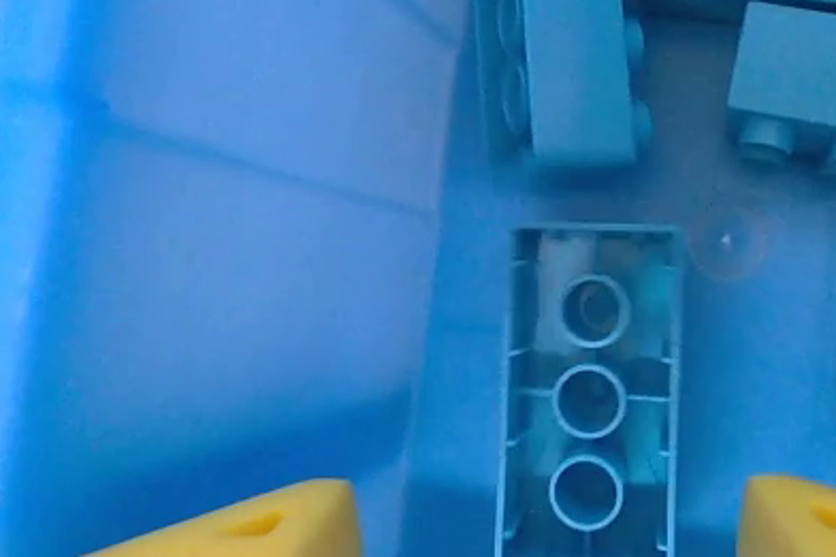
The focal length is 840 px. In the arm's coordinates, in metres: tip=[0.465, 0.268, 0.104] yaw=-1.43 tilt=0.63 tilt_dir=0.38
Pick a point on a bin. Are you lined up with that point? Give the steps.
Bin: pixel (231, 267)
Spot straight below the gripper: (604, 443)
Gap right in the picture ≈ -0.043 m
Gap up in the picture ≈ 0.029 m
Picture right, in the arm's axes = (cos(yaw), sin(yaw)) = (cos(-1.43), sin(-1.43)) = (0.140, -0.990)
Picture up, in the arm's axes = (-sin(yaw), cos(yaw)) = (0.990, 0.140)
Move = gap right × picture right + gap up × picture up = -0.043 × (0.140, -0.990) + 0.029 × (0.990, 0.140) = (0.023, 0.047) m
Target = tip + move = (0.465, 0.268) + (0.023, 0.047) = (0.488, 0.315) m
Length of the move = √(0.023² + 0.047²) = 0.052 m
Lined up (within 0.02 m)? 0.052 ≥ 0.02, so no
